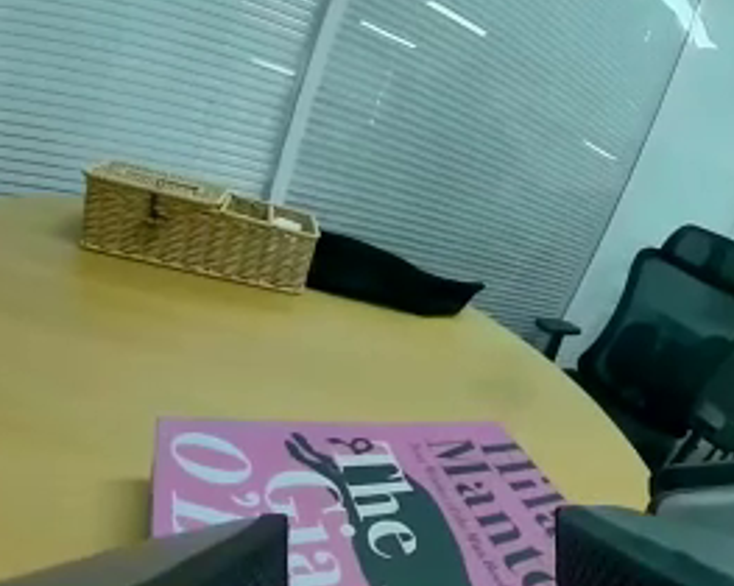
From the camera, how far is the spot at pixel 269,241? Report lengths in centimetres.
That's 53.6 centimetres.

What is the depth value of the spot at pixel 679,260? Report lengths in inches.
Close to 49.8 inches.

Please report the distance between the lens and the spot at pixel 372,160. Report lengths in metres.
0.916 metres.

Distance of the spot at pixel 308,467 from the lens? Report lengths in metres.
0.208 metres, roughly.

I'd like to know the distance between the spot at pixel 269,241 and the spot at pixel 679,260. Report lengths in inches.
56.4 inches or so.

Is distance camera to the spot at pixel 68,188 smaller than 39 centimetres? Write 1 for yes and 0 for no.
0

